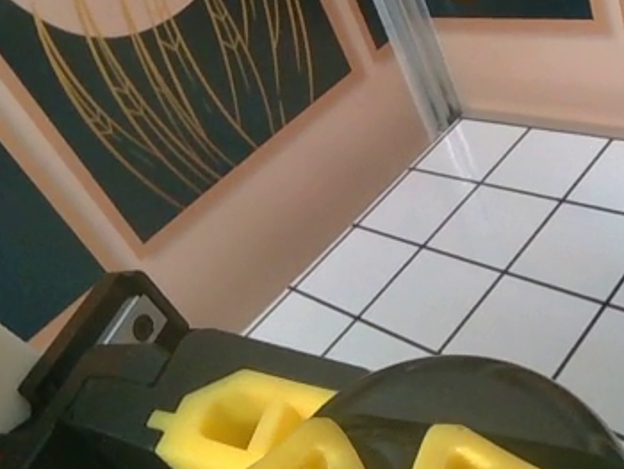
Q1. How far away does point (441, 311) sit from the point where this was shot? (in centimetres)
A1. 62

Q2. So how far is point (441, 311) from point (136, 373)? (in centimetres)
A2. 50

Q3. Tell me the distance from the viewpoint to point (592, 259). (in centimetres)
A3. 58

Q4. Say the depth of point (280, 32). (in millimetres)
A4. 744

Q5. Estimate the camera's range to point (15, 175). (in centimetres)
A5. 62

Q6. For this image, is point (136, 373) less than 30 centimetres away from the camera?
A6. Yes.

